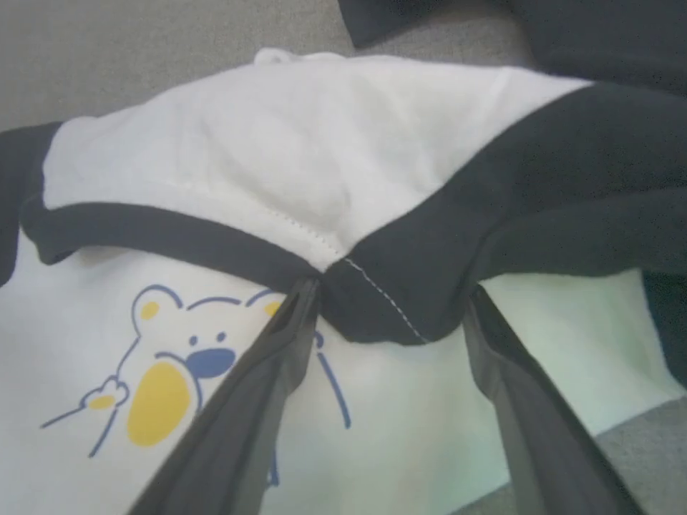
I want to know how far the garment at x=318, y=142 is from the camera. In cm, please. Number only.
9.9
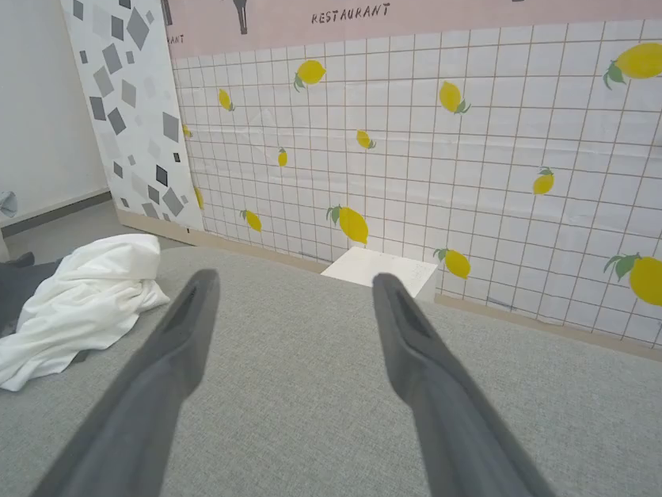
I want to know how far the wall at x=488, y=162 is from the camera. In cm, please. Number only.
77.5
